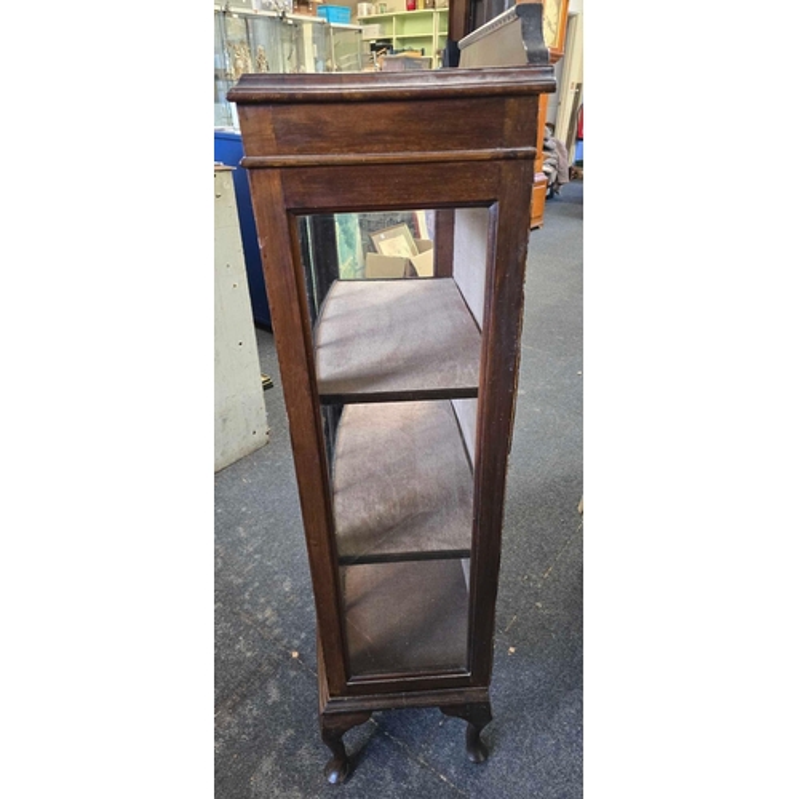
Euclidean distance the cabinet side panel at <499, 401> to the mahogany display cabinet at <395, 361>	8 inches
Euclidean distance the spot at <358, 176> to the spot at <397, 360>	14 inches
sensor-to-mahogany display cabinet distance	49 inches
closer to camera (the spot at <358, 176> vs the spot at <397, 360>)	the spot at <358, 176>
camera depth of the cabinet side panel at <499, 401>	45 inches
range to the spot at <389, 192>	40 inches
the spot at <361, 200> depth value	40 inches
